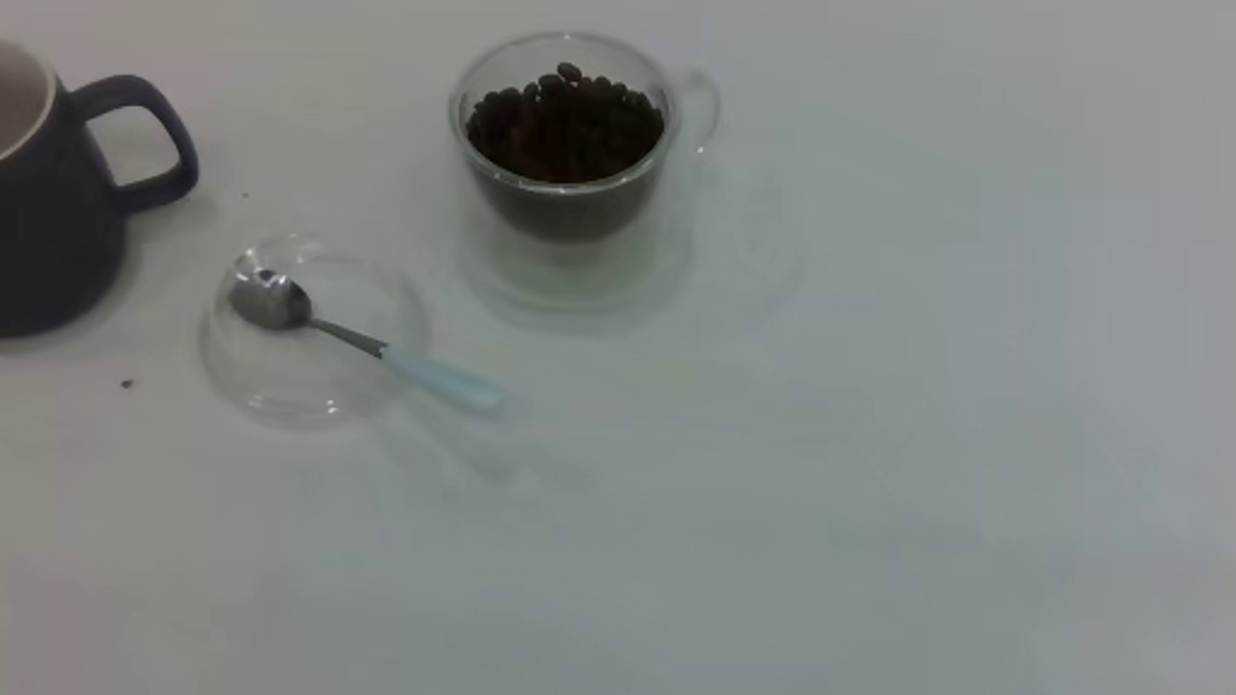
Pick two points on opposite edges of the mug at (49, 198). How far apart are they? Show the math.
Real size ≈ 9.6 cm
Endpoints: (49, 68), (49, 326)
Size in the image = 326 − 68 = 258 px
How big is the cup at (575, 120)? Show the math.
Real size ≈ 8.4 cm
Endpoints: (491, 204), (642, 54)
Size in the image = √((642 − 491)² + (204 − 54)²) = 213 px
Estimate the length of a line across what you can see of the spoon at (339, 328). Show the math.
Real size ≈ 12.1 cm
Endpoints: (232, 285), (505, 396)
Size in the image = √((505 − 232)² + (396 − 285)²) = 295 px
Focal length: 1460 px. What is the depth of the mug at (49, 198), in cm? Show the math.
Distance from the camera = focal length × real size ÷ size in the image = 1460 × 9.6 ÷ 258 = 54.3 cm
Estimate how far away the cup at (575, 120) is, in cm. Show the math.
Distance from the camera = focal length × real size ÷ size in the image = 1460 × 8.4 ÷ 213 = 57.6 cm
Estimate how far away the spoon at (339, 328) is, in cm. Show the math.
Distance from the camera = focal length × real size ÷ size in the image = 1460 × 12.1 ÷ 295 = 59.9 cm
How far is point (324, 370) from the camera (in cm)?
57.4
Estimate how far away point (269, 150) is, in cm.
63.8
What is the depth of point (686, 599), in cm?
52.7
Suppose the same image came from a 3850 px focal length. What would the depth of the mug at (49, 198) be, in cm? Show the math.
Distance from the camera = focal length × real size ÷ size in the image = 3850 × 9.6 ÷ 258 = 143.3 cm
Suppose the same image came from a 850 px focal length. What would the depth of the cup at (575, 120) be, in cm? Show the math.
Distance from the camera = focal length × real size ÷ size in the image = 850 × 8.4 ÷ 213 = 33.5 cm
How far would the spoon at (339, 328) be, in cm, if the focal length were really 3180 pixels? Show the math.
Distance from the camera = focal length × real size ÷ size in the image = 3180 × 12.1 ÷ 295 = 130.4 cm
